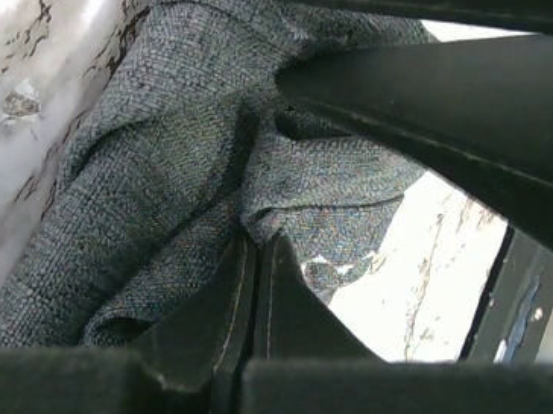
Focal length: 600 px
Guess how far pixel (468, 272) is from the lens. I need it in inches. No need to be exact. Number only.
12

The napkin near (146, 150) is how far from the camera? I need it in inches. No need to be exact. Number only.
5

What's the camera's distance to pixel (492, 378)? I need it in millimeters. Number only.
33

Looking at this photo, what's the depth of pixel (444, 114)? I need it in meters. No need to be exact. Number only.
0.10

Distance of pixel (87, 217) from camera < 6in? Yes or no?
Yes

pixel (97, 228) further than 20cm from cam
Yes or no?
No

